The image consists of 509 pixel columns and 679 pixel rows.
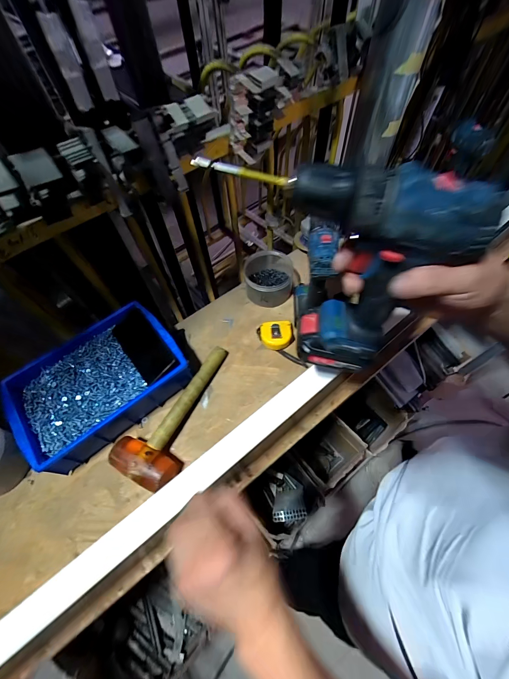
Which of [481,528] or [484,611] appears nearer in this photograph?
[484,611]

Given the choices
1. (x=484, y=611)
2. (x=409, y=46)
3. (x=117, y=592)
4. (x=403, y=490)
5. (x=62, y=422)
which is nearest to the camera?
(x=484, y=611)

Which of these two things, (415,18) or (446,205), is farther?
(415,18)

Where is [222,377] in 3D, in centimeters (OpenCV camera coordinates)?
(-6.8, 8.0, 61.1)

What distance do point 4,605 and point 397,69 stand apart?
3.802 feet

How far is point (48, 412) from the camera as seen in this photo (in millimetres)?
516

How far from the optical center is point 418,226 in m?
0.208

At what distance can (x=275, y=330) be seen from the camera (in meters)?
0.621

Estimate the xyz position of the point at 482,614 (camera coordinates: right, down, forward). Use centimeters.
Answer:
(15.5, 18.8, 19.8)

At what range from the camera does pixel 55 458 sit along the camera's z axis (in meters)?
0.462

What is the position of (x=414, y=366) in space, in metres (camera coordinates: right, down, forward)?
(0.571, 0.097, 1.034)

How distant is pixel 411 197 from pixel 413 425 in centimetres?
154.1

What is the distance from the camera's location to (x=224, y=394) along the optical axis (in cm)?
59.0

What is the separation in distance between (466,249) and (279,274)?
517mm

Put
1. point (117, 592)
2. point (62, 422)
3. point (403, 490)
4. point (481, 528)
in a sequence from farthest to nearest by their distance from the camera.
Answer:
point (62, 422), point (117, 592), point (403, 490), point (481, 528)

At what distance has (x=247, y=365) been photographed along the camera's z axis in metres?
0.623

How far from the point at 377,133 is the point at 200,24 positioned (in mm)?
1366

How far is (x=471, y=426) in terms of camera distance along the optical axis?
56.27 inches

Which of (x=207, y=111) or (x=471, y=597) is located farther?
(x=207, y=111)

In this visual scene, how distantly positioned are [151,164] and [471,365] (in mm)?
1238

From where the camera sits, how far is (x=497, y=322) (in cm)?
31.1

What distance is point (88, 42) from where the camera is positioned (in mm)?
521

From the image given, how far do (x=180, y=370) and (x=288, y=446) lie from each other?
0.243 meters
